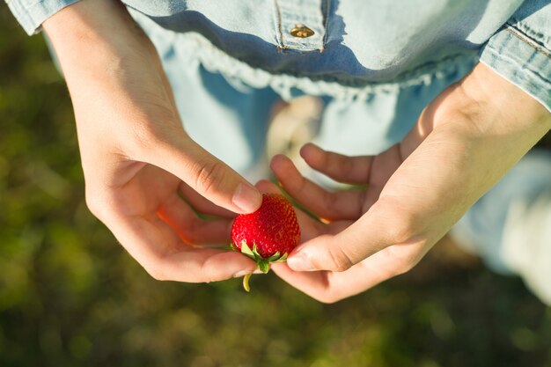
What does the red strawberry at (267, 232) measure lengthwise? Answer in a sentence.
Measured end to end, the red strawberry at (267, 232) is approximately 1.7 in.
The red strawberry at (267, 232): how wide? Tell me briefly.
In reality, the red strawberry at (267, 232) is 1.1 in wide.
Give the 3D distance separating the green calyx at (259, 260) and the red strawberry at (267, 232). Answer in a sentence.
The distance of the green calyx at (259, 260) from the red strawberry at (267, 232) is about 0.6 in.
